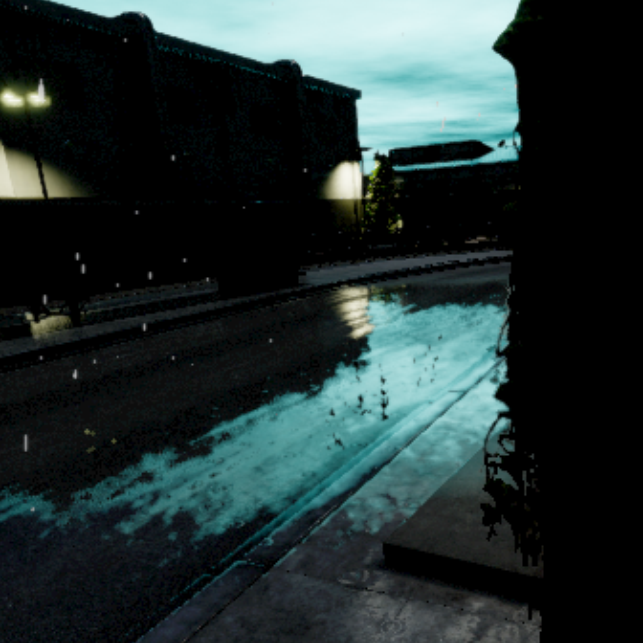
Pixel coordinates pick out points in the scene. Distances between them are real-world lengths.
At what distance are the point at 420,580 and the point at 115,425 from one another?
7123 millimetres

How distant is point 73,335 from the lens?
18558 mm

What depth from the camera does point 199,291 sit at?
29193 millimetres

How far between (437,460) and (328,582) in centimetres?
272

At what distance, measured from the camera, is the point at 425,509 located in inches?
206

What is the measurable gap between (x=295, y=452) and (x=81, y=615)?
12.5ft

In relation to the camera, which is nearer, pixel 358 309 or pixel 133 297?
pixel 358 309

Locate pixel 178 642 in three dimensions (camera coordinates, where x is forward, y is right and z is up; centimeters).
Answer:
(405, -99, -223)

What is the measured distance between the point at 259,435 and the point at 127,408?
3286mm

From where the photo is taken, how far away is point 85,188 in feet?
145

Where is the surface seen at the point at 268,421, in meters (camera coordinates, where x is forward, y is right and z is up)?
(9.85, -0.82, -1.67)

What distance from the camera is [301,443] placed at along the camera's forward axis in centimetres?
873

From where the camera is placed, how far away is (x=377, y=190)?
6978 cm

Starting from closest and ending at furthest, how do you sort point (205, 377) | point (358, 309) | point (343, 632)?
1. point (343, 632)
2. point (205, 377)
3. point (358, 309)

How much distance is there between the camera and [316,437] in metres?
8.92

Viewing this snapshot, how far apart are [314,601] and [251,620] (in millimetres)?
485

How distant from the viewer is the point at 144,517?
674 centimetres

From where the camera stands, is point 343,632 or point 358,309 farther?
point 358,309

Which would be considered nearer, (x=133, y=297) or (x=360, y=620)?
(x=360, y=620)

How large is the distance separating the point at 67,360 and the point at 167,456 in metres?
8.75

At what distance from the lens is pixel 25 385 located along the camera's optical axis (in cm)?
1380

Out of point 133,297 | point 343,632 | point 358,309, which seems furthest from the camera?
point 133,297

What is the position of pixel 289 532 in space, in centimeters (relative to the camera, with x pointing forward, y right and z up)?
(547, -29, -197)
